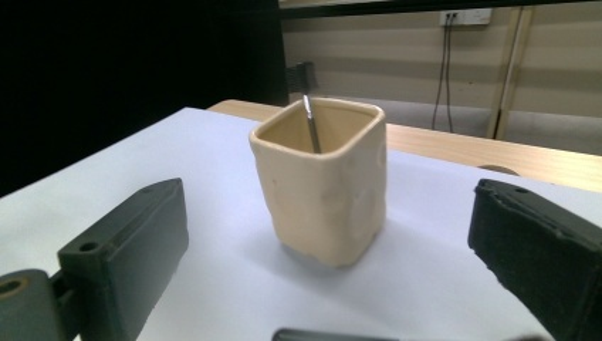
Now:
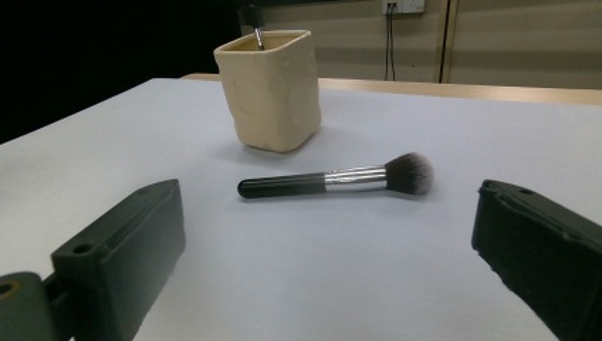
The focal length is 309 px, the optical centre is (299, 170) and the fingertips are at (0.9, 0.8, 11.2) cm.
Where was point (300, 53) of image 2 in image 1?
[370, 145]
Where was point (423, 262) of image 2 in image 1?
out of view
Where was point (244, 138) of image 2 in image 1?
[283, 238]
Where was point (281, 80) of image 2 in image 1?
[341, 191]
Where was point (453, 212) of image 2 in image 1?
out of view
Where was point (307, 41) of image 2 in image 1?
[380, 128]
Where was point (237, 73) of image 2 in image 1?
[280, 172]
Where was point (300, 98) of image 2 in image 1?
[364, 206]
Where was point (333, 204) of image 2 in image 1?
out of view
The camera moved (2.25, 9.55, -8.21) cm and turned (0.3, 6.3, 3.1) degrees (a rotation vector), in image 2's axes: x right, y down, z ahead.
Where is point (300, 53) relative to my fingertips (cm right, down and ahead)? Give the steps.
Same point in image 1: (370, 145)
Lens distortion: small
With the camera's turn undone = (370, 145) rotated by (-0.3, -6.3, -3.1) degrees = (334, 144)
Disparity in y = 144 - 53 = 91 px
Pixels from centre = 144 - 170 = -26 px
Depth = (focal length * move down - pixels from centre * move ahead) / disparity = (309 * 9.55 - (-26) * (-8.21)) / 91 = (2950.95 - 213.46) / 91 = 2737.49 / 91 = 30.1 cm
Right of the camera = (x - centre x) * depth / focal length = (300 - 299) * 30.1 / 309 = 0.1 cm
Down from the camera = (y - centre y) * depth / focal length = (53 - 170) * 30.1 / 309 = -11.4 cm
From the fingertips = (right, down, depth) - fingertips = (0.1, -11.4, 30.1) - (0.9, 0.8, 11.2) = (-0.8, -12.2, 18.9) cm
Between the fingers? no
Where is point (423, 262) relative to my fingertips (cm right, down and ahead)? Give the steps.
Same point in image 1: out of view, so can't triangulate
Depth by eye ~ 19.7 cm
Right of the camera = (x - centre x) * depth / focal length = (423 - 299) * 19.7 / 309 = 7.9 cm
Down from the camera = (y - centre y) * depth / focal length = (262 - 170) * 19.7 / 309 = 5.9 cm
From the fingertips = (right, down, depth) - fingertips = (7.9, 5.9, 19.7) - (0.9, 0.8, 11.2) = (7.0, 5.1, 8.5) cm
Between the fingers? no
